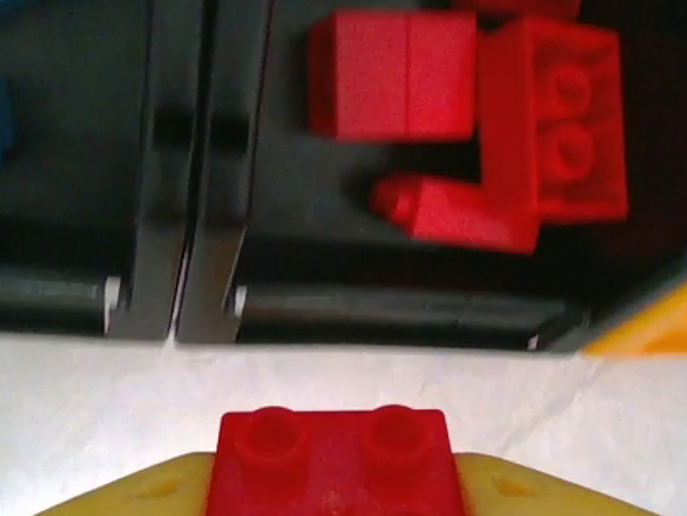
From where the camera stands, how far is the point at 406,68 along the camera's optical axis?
17.1cm

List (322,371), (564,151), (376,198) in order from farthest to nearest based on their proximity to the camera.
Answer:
(322,371) → (376,198) → (564,151)

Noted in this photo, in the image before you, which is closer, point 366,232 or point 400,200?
point 400,200

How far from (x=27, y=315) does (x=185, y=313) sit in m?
0.040

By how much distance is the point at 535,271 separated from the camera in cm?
19.9

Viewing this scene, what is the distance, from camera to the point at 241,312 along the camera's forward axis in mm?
162

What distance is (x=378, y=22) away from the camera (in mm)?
167

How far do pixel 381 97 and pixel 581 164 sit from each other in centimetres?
5.3

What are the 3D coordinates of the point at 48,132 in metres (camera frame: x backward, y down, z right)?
(-0.181, -0.035, -0.082)

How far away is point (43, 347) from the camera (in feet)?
0.637

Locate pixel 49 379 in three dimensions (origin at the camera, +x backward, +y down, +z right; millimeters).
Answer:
(-197, 36, -88)

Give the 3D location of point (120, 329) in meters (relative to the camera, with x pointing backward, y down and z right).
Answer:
(-0.160, 0.017, -0.054)

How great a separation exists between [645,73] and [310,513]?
149 mm

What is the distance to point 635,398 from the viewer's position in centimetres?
25.6

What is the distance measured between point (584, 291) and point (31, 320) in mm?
146

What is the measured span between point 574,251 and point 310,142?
0.084 m

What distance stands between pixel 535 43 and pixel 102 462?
6.88 inches

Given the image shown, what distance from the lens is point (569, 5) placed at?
18.9 centimetres

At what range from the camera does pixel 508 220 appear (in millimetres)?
187

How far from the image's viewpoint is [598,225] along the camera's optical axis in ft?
0.602

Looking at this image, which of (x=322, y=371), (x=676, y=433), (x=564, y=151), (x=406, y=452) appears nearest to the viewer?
(x=406, y=452)

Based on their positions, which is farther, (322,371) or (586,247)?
(322,371)

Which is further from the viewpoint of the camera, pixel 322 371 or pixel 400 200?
pixel 322 371
